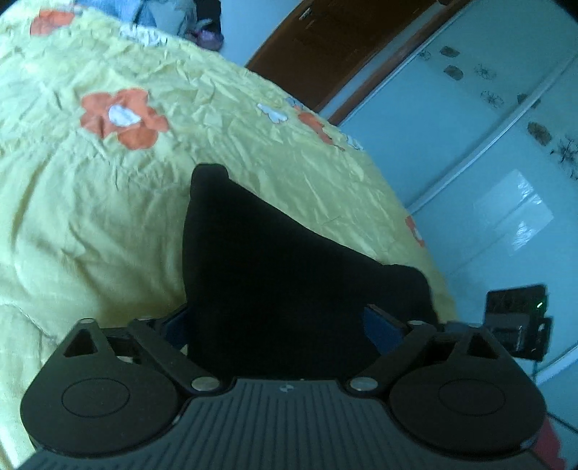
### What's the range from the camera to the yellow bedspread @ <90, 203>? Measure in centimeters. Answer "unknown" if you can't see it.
13 cm

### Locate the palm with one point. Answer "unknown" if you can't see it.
unknown

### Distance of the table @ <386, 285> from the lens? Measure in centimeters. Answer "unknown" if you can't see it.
unknown

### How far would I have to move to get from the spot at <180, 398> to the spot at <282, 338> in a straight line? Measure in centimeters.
11 cm

